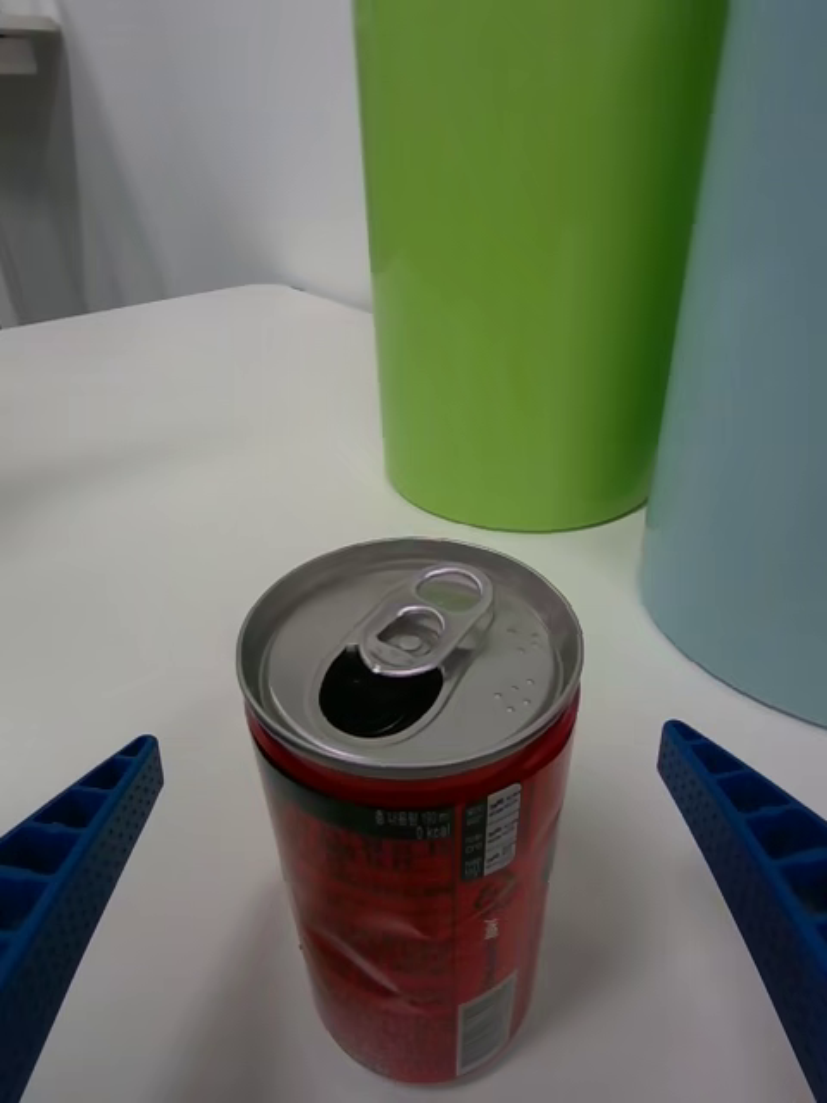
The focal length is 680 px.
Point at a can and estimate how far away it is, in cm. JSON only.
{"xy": [414, 776], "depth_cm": 8.3}
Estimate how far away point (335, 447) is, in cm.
40.8
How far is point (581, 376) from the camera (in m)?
0.28
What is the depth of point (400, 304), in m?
0.29
